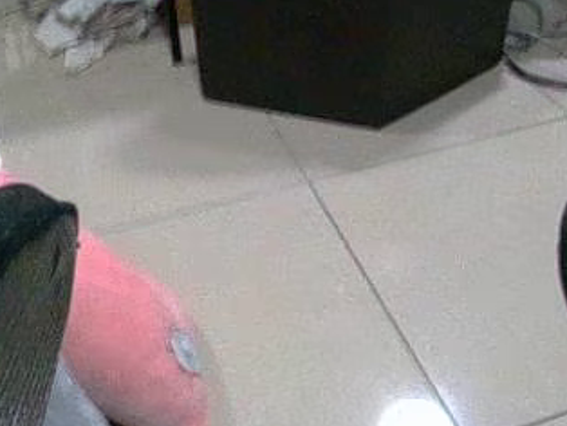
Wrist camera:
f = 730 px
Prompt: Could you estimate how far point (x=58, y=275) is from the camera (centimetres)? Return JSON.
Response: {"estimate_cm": 9.5}

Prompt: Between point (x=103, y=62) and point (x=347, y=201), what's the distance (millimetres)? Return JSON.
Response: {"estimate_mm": 678}

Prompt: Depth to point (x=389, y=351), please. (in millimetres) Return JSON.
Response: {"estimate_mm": 985}

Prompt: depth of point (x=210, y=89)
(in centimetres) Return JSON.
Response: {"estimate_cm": 139.8}

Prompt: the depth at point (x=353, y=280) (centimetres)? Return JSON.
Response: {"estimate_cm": 107.1}

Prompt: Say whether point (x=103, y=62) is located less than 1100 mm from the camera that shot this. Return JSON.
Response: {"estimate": false}

